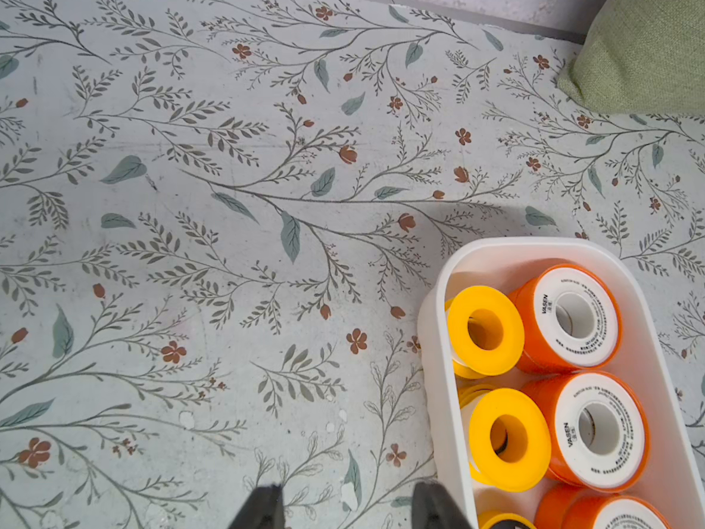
The storage box at pixel <671, 420> and pixel <479, 344> sit about 13.2 centimetres from each other.
The actual distance between pixel <286, 130> and pixel <668, 388> is close to 33.3 centimetres.
Measured from the camera, the farther of pixel <286, 130> and the storage box at pixel <671, 420> is pixel <286, 130>.
The range from the camera to pixel <479, 344> is 29.0 centimetres.
The estimated distance from pixel <259, 416> to pixel <284, 419> is 1.6 centimetres.
The estimated distance from pixel <552, 70> to pixel <212, 175> is 35.9 centimetres.
Depth comparison of pixel <212, 175> and pixel <552, 70>: the farther is pixel <552, 70>.
The distance from the camera to pixel <259, 416> is 26.3 centimetres.
